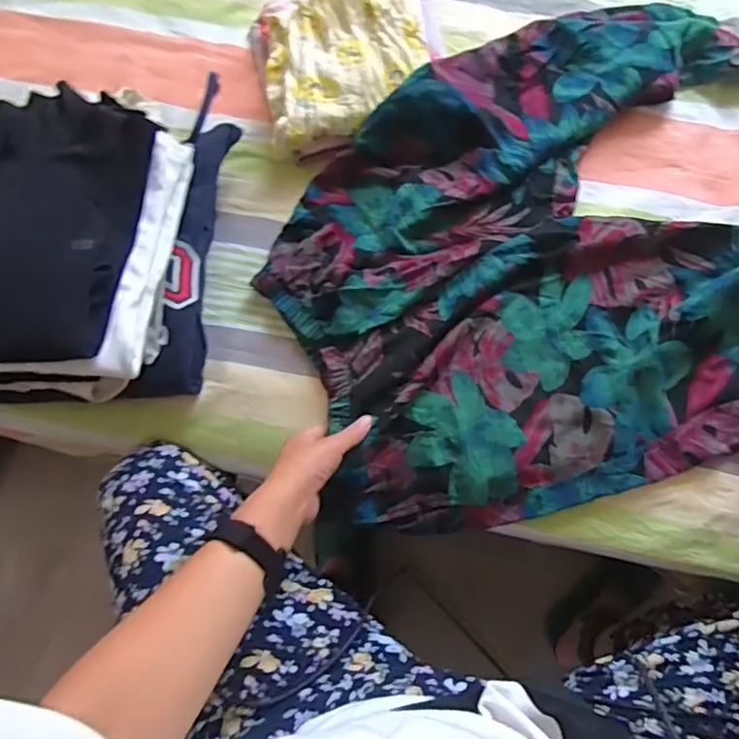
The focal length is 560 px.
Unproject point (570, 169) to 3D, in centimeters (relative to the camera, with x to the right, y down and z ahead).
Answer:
(25.7, -25.3, 66.2)

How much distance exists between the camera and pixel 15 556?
119.5 cm

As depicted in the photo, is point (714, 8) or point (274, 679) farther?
point (714, 8)

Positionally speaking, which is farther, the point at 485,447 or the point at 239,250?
the point at 239,250

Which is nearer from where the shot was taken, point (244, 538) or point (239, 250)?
point (244, 538)

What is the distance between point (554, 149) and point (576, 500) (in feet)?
1.411

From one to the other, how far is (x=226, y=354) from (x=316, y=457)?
0.740 feet

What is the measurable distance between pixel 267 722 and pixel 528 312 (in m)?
0.465

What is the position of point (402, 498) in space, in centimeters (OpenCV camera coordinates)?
(4.5, 14.0, 62.8)

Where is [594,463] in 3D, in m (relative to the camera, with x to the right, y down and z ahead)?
(0.248, 0.101, 0.574)

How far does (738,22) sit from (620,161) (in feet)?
0.887

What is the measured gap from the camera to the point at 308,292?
0.706 m

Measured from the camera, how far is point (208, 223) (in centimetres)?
71.8

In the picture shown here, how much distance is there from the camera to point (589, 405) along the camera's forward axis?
0.588 m

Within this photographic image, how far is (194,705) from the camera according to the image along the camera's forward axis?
0.424 meters

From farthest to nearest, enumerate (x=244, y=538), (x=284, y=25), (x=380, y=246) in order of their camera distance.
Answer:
1. (x=284, y=25)
2. (x=380, y=246)
3. (x=244, y=538)

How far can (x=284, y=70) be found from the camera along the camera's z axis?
0.741 metres

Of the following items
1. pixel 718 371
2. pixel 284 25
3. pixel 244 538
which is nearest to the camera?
pixel 244 538

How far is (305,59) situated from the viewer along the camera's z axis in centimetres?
73.2

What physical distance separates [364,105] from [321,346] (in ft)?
0.994

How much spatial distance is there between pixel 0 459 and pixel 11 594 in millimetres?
245

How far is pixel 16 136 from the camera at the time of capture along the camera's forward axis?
0.664 m

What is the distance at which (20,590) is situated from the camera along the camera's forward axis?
1.188m
